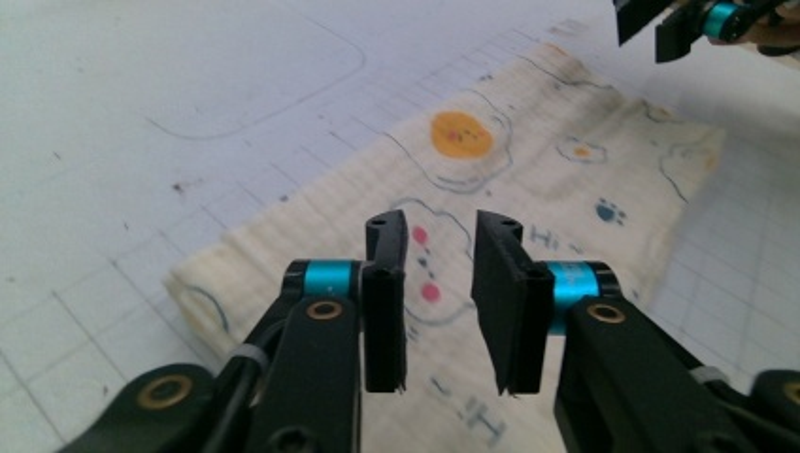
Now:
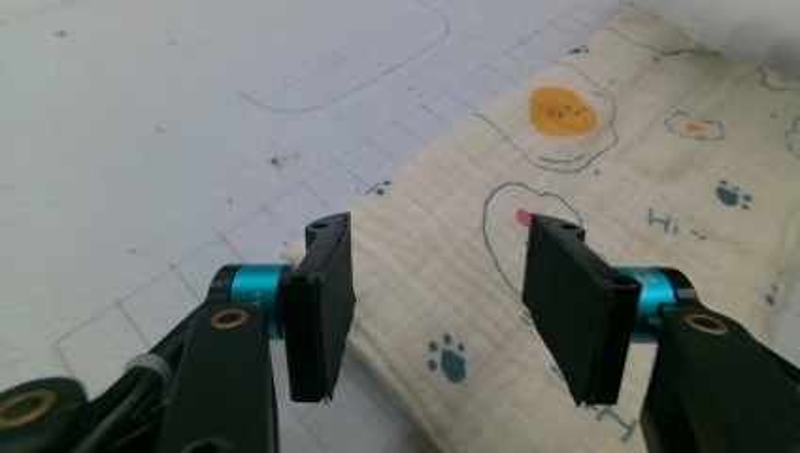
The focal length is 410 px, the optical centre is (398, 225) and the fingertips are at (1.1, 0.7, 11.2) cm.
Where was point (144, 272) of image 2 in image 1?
[21, 301]
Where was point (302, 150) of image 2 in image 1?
[207, 175]
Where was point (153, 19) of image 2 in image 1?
[63, 47]
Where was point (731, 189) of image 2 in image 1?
[609, 207]
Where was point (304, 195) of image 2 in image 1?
[205, 219]
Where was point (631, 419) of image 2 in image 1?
[498, 424]
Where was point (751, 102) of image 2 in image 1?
[635, 131]
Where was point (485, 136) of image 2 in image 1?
[389, 152]
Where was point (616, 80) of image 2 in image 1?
[515, 105]
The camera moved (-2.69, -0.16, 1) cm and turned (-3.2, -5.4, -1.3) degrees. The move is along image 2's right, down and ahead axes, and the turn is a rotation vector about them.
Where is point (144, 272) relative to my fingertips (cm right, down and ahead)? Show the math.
Same point in image 1: (21, 301)
Lens distortion: small
Corrected for the turn = (21, 301) rotated by (3.2, 5.4, 1.3) degrees = (88, 265)
Shift in x = 88 - 144 = -56 px
Pixels from centre = 88 - 398 = -310 px
Depth = (focal length * move right - pixels from centre * move ahead) / shift = (410 * (-2.69) - (-310) * 1) / (-56) = (-1102.9 - (-310)) / (-56) = -792.9 / (-56) = 14.2 cm
Right of the camera = (x - centre x) * depth / focal length = (144 - 398) * 14.2 / 410 = -8.8 cm
Down from the camera = (y - centre y) * depth / focal length = (272 - 225) * 14.2 / 410 = 1.6 cm
From the fingertips = (right, down, depth) - fingertips = (-8.8, 1.6, 14.2) - (1.1, 0.7, 11.2) = (-9.9, 0.9, 3.0) cm
Would closing now pinch that exact spot? no
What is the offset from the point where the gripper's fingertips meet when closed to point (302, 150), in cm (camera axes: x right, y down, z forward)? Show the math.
Same point in image 1: (207, 175)
Lens distortion: small
Corrected for the turn = (207, 175) rotated by (3.2, 5.4, 1.3) degrees = (252, 150)
Shift in x = 252 - 302 = -50 px
Pixels from centre = 252 - 398 = -146 px
Depth = (focal length * move right - pixels from centre * move ahead) / shift = (410 * (-2.69) - (-146) * 1) / (-50) = (-1102.9 - (-146)) / (-50) = -956.9 / (-50) = 19.1 cm
Right of the camera = (x - centre x) * depth / focal length = (302 - 398) * 19.1 / 410 = -4.5 cm
Down from the camera = (y - centre y) * depth / focal length = (150 - 225) * 19.1 / 410 = -3.5 cm
From the fingertips = (right, down, depth) - fingertips = (-4.5, -3.5, 19.1) - (1.1, 0.7, 11.2) = (-5.6, -4.2, 7.9) cm
Would closing now pinch that exact spot? no
